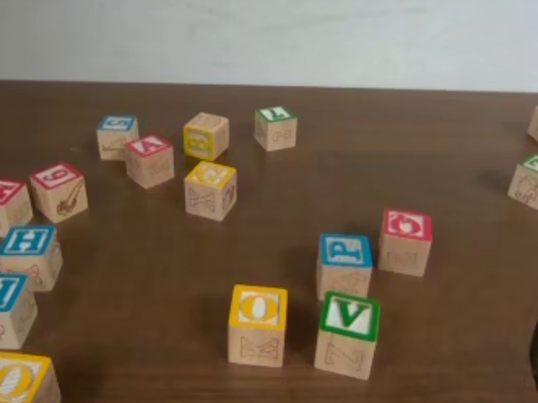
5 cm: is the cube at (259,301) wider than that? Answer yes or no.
No.
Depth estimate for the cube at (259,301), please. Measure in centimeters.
29.0
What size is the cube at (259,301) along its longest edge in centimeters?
4.2
